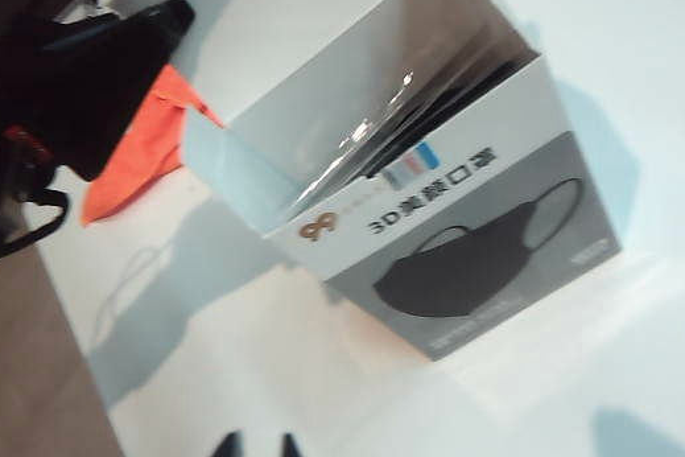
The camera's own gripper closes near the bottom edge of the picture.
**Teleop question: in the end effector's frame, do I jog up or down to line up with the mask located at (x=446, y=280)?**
Down.

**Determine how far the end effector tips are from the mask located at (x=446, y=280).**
Approximately 0.202 m.

